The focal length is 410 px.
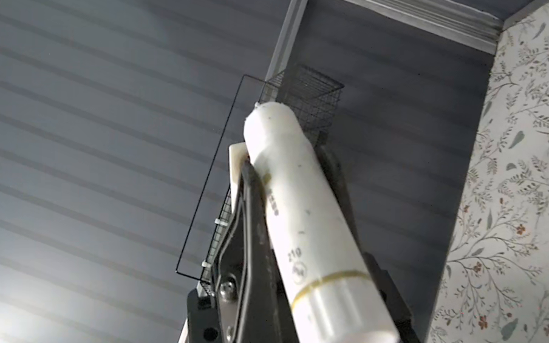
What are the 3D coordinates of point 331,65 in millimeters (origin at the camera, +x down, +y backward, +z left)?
(-196, -802, -108)

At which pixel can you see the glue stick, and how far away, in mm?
[306, 236], 121 mm

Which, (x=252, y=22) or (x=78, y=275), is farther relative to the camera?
(x=252, y=22)

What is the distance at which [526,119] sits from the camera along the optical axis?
24.20 inches

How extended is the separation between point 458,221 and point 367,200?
15.6 centimetres

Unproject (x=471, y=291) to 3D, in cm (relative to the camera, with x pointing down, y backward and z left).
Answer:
(15.9, -62.2, -28.0)

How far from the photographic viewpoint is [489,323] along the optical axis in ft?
1.863

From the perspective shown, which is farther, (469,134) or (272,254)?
(469,134)

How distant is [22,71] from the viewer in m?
0.724

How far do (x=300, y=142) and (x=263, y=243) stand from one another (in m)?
0.036

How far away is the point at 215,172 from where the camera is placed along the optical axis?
751 mm

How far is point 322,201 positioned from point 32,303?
0.753 metres

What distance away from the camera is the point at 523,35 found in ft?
2.250

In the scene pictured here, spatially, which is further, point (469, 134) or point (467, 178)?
point (469, 134)

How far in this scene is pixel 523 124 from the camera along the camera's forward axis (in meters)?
0.623

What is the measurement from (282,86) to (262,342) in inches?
25.45

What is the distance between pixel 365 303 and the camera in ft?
0.358

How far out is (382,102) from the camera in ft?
2.647
